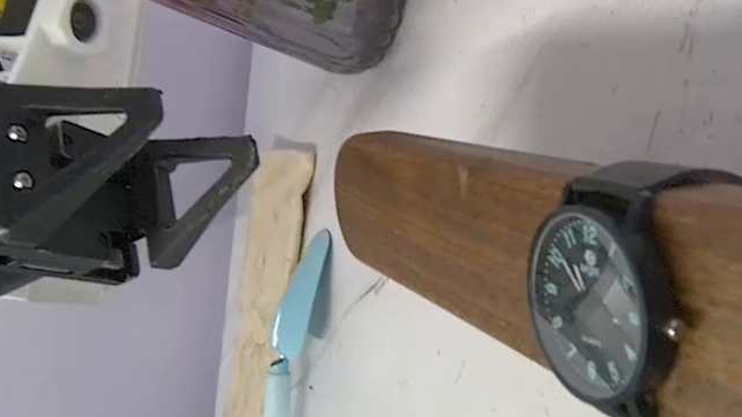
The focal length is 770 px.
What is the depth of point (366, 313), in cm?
48.3
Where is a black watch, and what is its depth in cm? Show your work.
Pixel: (603, 300)
Endpoints: (568, 389), (667, 165)
Apparent size = √((667 − 568)² + (389 − 165)²) = 245 px
Actual size ≈ 5.0 cm
Depth = focal length × actual size / apparent size = 770 × 5.0 / 245 = 15.7 cm
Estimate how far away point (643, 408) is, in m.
0.16
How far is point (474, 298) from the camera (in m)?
0.22
